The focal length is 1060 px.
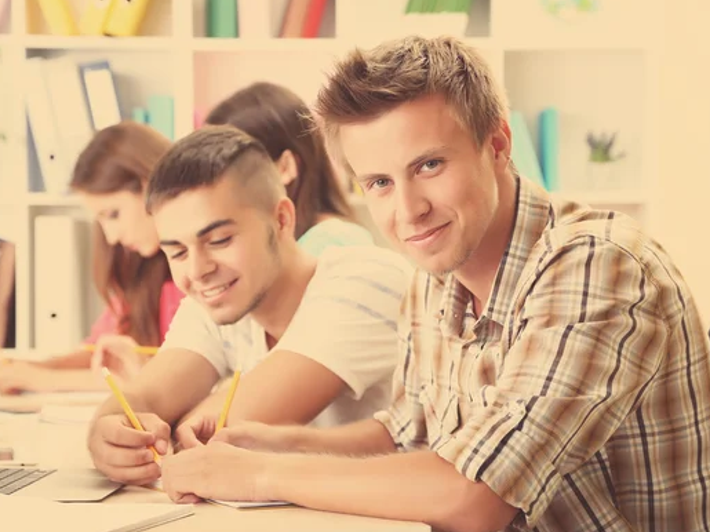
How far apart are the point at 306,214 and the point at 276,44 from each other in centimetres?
84

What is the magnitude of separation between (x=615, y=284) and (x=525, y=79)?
7.47 feet

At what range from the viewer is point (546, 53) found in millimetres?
3275

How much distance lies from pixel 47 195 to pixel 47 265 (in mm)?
214

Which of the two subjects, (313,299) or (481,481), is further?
(313,299)

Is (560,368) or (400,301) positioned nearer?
(560,368)

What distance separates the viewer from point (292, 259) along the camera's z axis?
1867 millimetres

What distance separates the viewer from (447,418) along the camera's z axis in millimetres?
1371

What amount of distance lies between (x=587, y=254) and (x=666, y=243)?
7.39 feet

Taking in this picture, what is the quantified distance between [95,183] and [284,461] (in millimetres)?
1994

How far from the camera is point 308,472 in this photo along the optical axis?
1.10m

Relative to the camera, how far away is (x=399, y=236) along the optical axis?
1291 millimetres

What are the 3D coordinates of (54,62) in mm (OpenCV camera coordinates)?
(-902, -610, 3192)

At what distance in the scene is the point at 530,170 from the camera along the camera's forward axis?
3117 mm

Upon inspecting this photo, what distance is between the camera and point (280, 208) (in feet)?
6.18

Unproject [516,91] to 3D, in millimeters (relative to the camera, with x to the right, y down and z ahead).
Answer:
(501, -541, 3279)

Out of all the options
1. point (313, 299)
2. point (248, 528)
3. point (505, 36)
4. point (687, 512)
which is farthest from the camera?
point (505, 36)

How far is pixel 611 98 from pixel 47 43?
67.5 inches

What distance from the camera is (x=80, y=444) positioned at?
1615 mm

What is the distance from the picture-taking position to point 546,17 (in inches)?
126

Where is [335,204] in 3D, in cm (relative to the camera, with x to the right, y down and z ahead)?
(-5, -15, 255)

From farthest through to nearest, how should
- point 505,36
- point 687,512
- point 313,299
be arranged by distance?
1. point 505,36
2. point 313,299
3. point 687,512

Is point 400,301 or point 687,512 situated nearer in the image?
point 687,512
